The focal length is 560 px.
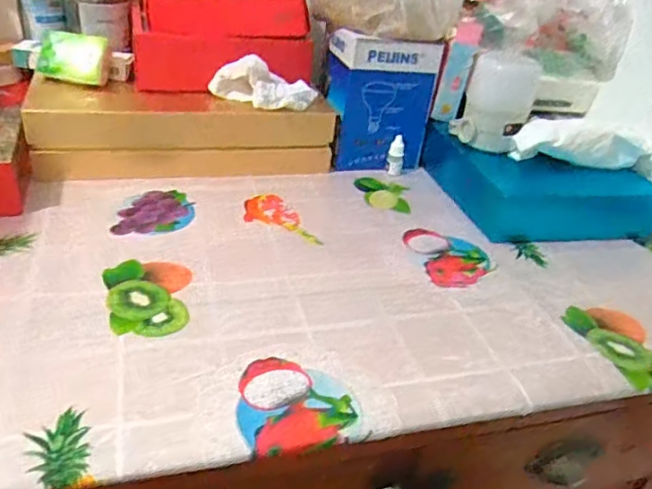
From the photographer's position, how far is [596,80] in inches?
29.66

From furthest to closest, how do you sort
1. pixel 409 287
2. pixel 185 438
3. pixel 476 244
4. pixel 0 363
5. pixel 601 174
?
pixel 601 174
pixel 476 244
pixel 409 287
pixel 0 363
pixel 185 438

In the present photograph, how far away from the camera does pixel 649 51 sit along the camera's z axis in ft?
2.278

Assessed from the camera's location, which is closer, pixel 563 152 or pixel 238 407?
pixel 238 407

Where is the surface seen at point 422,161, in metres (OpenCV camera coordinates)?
(0.134, -0.115, 0.781)

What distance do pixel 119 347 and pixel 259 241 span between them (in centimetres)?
19.5

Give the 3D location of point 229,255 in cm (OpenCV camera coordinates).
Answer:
(-9.5, 1.1, 55.3)

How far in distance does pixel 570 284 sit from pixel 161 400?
16.58 inches

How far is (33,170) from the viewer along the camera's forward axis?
0.626m

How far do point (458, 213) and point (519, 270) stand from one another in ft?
0.414

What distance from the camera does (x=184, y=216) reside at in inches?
24.05

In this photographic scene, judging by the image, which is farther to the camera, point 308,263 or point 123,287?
point 308,263

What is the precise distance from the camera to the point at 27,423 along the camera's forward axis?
36.4 centimetres

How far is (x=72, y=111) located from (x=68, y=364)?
34.0 centimetres

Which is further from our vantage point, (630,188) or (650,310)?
(630,188)

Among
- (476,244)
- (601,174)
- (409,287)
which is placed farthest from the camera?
(601,174)

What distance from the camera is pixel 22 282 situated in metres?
0.486

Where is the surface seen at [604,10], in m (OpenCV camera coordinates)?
(0.355, -0.299, 0.716)

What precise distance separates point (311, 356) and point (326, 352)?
0.013 m

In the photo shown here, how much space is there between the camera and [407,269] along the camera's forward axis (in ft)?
1.881

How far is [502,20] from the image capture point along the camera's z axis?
712mm

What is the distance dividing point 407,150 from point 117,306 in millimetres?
451

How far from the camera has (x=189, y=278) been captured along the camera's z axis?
1.697 feet
